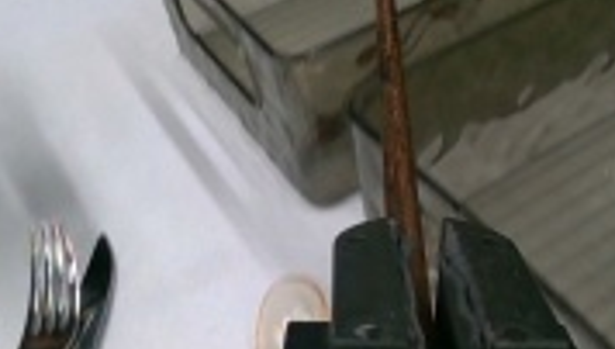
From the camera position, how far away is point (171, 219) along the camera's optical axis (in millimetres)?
321

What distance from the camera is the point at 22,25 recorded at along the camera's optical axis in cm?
44.9

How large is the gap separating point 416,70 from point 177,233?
0.13 meters

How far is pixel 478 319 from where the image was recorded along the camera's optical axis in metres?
0.08

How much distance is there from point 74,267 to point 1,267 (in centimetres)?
3.6

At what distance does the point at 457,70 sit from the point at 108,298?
0.16 meters

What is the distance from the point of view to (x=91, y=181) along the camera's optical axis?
1.133 ft

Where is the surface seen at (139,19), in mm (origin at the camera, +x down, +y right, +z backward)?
(-88, -95, -438)

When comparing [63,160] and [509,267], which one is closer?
[509,267]

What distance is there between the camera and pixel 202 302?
0.937ft

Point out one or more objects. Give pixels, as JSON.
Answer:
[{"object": "chopstick", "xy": [395, 70]}]

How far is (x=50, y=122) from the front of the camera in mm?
380

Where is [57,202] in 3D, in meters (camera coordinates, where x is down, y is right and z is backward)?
(0.013, -0.111, -0.339)

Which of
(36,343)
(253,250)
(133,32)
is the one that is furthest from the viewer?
(133,32)

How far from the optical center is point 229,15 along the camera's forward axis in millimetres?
284

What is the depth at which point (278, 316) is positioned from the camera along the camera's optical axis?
0.900ft

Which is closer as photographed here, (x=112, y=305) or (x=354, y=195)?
(x=112, y=305)

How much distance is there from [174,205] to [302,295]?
0.08m
